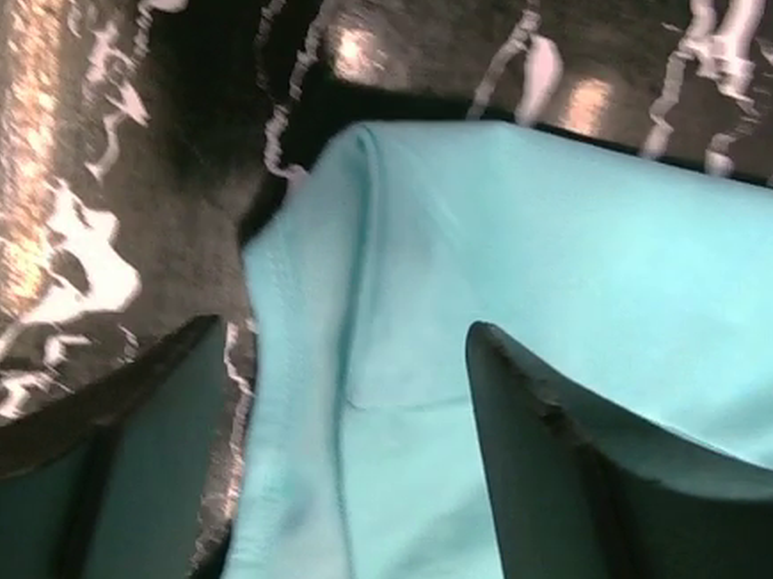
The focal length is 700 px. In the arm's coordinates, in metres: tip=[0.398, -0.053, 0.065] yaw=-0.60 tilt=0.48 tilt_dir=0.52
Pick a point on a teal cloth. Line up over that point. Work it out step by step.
Teal cloth: pixel (740, 313)
Where the gripper would land: (306, 242)
Gap right in the picture ≈ 0.151 m
Gap up in the picture ≈ -0.038 m
Picture right, in the arm's axes = (cos(yaw), sin(yaw)) = (cos(-0.60), sin(-0.60)) = (0.825, -0.565)
Picture up, in the arm's axes = (-sin(yaw), cos(yaw)) = (0.565, 0.825)
Move = gap right × picture right + gap up × picture up = 0.151 × (0.825, -0.565) + (-0.038) × (0.565, 0.825) = (0.103, -0.117) m
Target = tip + move = (0.398, -0.053) + (0.103, -0.117) = (0.501, -0.170) m
Length of the move = √(0.103² + (-0.117)²) = 0.156 m
Lined up to begin with (within 0.02 m)? 0.156 ≥ 0.02, so no
